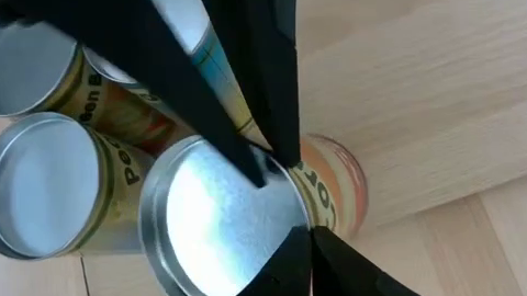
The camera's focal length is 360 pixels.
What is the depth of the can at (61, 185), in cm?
16.4
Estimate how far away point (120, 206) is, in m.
0.17
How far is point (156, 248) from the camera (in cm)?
13.5
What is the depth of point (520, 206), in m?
0.24
